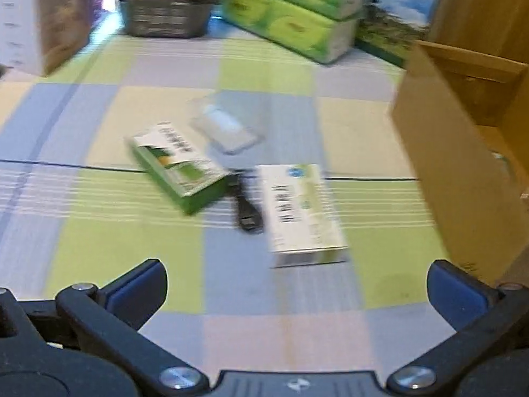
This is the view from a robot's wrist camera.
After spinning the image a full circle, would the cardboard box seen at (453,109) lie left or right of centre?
right
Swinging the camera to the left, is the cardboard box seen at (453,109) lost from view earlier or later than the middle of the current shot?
earlier
